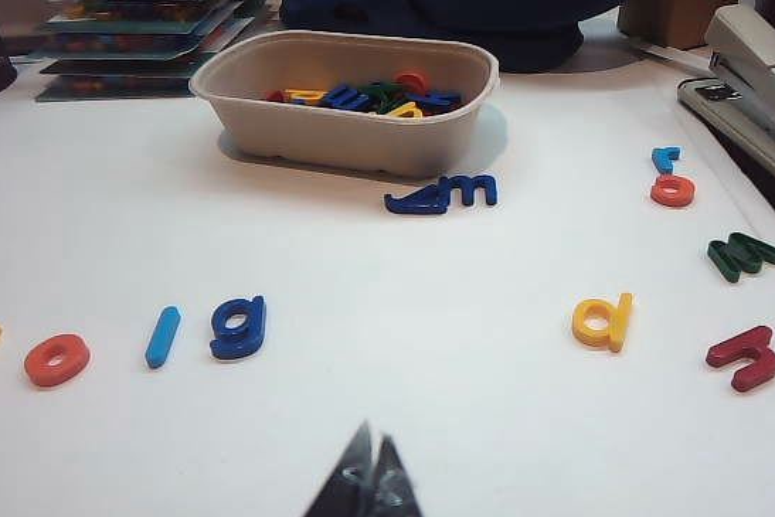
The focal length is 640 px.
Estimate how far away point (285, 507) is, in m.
0.22
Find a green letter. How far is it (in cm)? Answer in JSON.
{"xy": [744, 255], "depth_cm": 31.1}
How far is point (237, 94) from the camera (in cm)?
43.8
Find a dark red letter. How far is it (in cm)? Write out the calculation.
Location: (744, 350)
Edge pixels: (734, 336), (757, 387)
Span in the image = sqrt((757 - 734)^2 + (387 - 336)^2) = 56 px
True span: about 2.2 cm
Depth = focal length * true span / span in the image = 640 * 2.2 / 56 = 25.1 cm
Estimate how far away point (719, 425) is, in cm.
24.1
